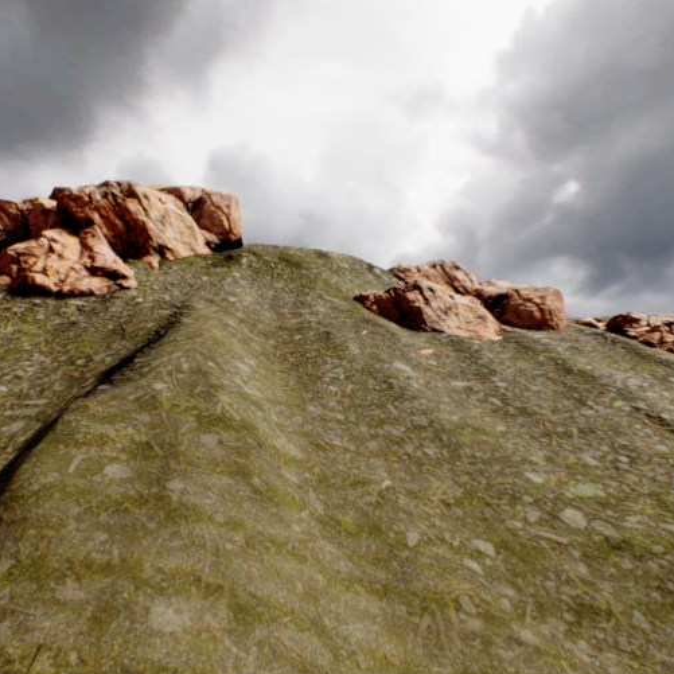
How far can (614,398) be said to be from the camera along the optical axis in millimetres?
34058

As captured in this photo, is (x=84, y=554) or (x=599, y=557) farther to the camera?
(x=599, y=557)

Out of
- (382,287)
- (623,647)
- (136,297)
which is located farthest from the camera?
(382,287)

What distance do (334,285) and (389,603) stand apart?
1896 inches

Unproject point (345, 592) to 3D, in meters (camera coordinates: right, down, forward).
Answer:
(0.29, 9.83, 15.92)

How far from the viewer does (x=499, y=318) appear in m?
54.2

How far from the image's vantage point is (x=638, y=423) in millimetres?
30876

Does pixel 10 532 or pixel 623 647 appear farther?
pixel 623 647

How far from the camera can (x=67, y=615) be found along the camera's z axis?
1160 centimetres

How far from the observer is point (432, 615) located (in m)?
16.2

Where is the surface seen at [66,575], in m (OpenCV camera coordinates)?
(-8.66, 7.63, 12.95)

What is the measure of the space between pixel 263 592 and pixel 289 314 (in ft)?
120

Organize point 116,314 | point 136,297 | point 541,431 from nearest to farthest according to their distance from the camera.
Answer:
1. point 541,431
2. point 116,314
3. point 136,297

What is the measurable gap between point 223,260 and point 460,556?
5143cm

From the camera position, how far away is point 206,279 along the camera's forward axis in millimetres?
54622

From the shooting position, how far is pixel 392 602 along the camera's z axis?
16.4 m

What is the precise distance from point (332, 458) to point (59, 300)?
37.8 m

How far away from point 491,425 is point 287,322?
77.9 ft

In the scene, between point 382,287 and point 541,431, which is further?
point 382,287

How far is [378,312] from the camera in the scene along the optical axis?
53.1 metres

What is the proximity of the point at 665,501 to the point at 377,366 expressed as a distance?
2068cm

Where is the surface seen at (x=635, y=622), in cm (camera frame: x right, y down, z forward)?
(1187, 1139, 1692)

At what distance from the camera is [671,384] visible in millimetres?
37399
